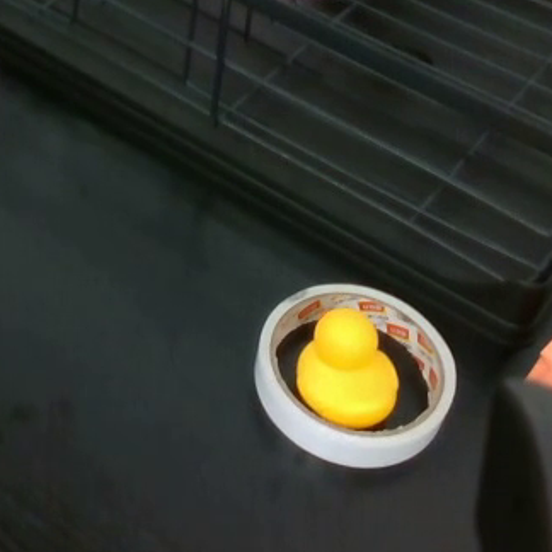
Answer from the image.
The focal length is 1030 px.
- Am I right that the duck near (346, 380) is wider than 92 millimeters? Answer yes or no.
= no
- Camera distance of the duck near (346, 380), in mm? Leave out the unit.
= 500
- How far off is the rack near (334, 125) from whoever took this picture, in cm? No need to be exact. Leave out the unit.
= 65
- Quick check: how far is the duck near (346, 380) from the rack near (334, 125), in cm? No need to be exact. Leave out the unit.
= 20
